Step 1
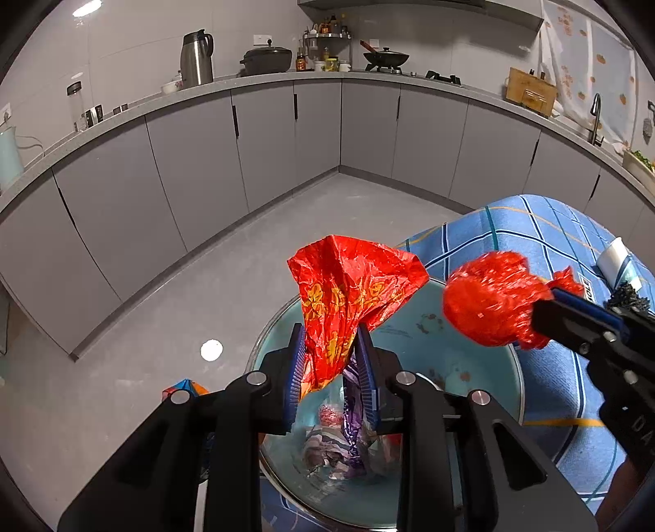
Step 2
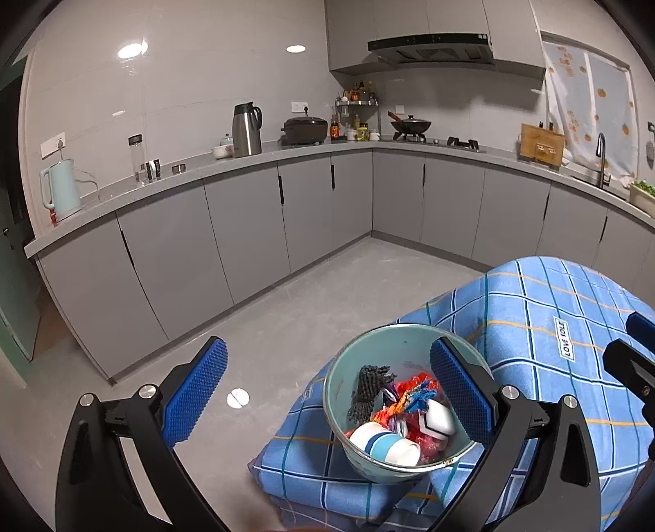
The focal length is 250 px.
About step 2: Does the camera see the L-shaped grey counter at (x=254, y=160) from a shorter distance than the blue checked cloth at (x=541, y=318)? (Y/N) N
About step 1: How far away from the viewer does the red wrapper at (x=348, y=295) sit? about 11.6cm
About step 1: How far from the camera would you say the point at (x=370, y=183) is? about 169.6cm
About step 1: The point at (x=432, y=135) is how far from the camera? about 122.7cm
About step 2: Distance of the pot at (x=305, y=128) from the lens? about 145.5cm
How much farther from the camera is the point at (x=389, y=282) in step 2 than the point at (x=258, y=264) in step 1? 38.1cm
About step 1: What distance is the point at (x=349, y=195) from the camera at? about 156.7cm
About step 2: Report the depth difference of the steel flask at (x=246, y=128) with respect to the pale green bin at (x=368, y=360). about 61.0cm
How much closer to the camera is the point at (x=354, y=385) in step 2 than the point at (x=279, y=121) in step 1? 74.4cm
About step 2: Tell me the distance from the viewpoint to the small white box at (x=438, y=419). about 29.6cm
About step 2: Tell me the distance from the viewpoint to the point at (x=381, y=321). about 121.2cm
